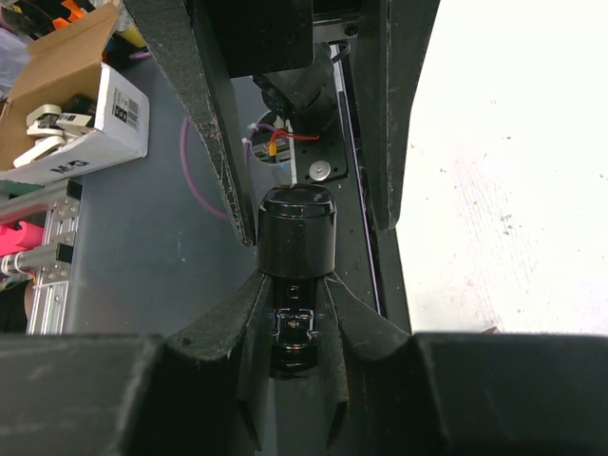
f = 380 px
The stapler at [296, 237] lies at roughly 12.2 centimeters from the camera.
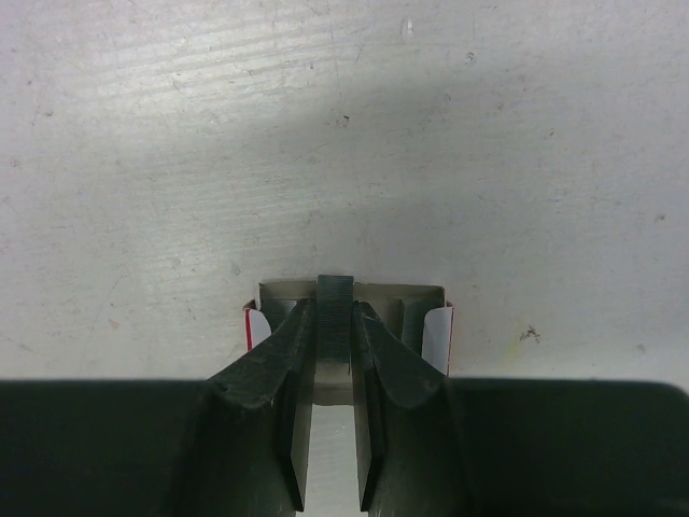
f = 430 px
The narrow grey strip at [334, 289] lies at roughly 14.8 centimeters from the camera.
